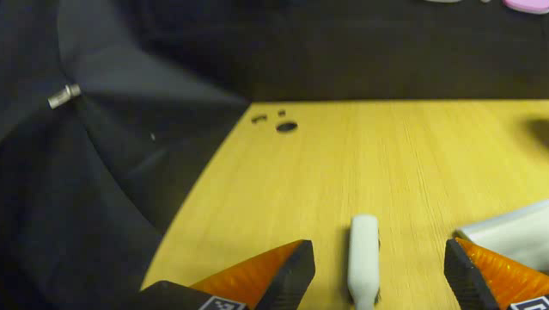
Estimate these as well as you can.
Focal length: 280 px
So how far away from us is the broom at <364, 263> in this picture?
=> about 26.0 centimeters
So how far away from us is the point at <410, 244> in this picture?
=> about 32.1 centimeters
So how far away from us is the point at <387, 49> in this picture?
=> about 51.8 centimeters
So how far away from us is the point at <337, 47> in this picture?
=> about 54.5 centimeters
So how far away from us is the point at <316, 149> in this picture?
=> about 55.6 centimeters
